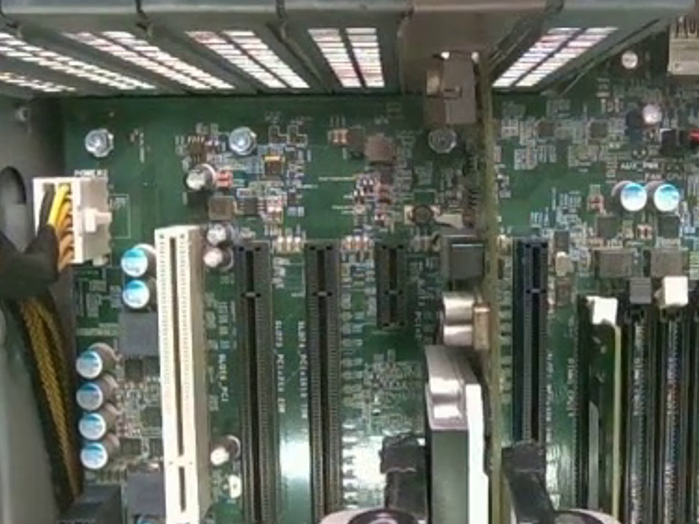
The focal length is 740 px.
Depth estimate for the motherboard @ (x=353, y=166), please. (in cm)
21.6 centimetres or so.
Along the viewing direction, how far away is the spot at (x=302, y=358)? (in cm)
It's about 22.3 centimetres away.
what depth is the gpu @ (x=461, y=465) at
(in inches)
Roughly 5.3 inches.
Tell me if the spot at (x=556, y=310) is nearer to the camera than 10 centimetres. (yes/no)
No.
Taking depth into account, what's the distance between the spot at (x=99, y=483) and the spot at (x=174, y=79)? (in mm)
I'd say 125 millimetres.
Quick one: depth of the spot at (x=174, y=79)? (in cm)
I'd estimate 18.3 centimetres.
